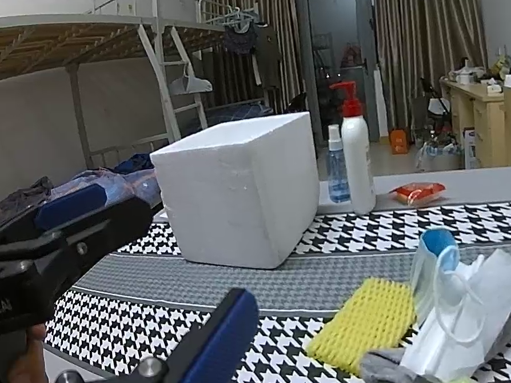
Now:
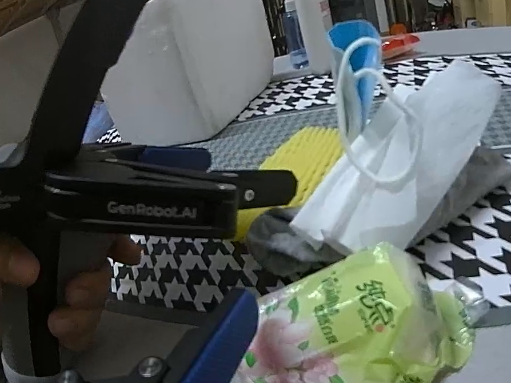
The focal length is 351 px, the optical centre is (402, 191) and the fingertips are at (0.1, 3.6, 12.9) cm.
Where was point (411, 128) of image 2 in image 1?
[479, 309]
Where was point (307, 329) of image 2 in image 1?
out of view
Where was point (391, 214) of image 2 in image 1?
[467, 360]
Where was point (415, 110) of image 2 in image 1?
[475, 289]
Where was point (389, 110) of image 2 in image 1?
[455, 284]
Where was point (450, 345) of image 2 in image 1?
out of view
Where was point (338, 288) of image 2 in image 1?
out of view
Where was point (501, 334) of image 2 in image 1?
out of view
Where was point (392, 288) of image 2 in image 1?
out of view
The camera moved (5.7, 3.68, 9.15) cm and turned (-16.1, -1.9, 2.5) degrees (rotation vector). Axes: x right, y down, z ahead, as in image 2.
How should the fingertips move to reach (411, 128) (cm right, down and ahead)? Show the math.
Same point in image 1: (479, 309)
Lens distortion: too large to triangulate
Depth by eye ~ 14.5 cm
Right of the camera = (x - centre x) * depth / focal length = (411 - 402) * 14.5 / 351 = 0.4 cm
Down from the camera = (y - centre y) * depth / focal length = (128 - 191) * 14.5 / 351 = -2.6 cm
Offset = (right, down, depth) - fingertips = (0.4, -2.6, 14.5) - (0.1, 3.6, 12.9) = (0.3, -6.2, 1.6) cm
Would the fingertips close on that exact spot? no
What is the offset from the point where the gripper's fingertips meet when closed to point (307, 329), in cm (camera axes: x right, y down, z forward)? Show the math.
Same point in image 1: out of view, so can't triangulate
Depth by eye ~ 10.7 cm
Right of the camera ~ -3.1 cm
Down from the camera ~ 4.6 cm
Offset = (right, down, depth) - fingertips = (-3.1, 4.6, 10.7) - (0.1, 3.6, 12.9) = (-3.2, 1.0, -2.2) cm
Would the fingertips close on that exact spot? maybe
